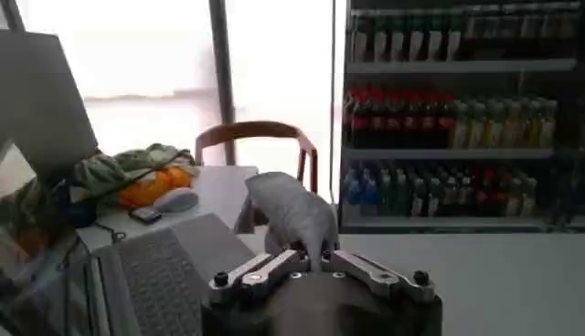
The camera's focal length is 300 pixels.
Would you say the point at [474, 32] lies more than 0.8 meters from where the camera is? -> yes
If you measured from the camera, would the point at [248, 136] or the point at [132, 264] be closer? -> the point at [132, 264]
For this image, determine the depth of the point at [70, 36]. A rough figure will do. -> 1.8 meters
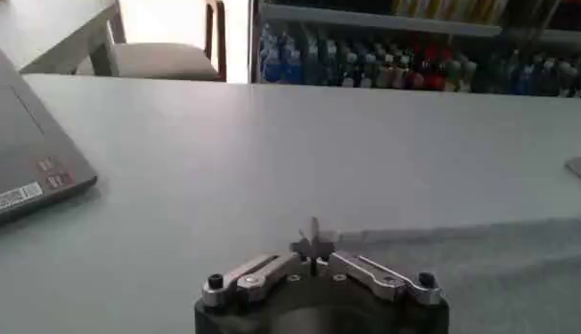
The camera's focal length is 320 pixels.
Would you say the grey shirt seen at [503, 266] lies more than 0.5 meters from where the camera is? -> no
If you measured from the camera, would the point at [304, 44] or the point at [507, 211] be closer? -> the point at [507, 211]
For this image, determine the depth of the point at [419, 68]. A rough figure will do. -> 1.2 meters
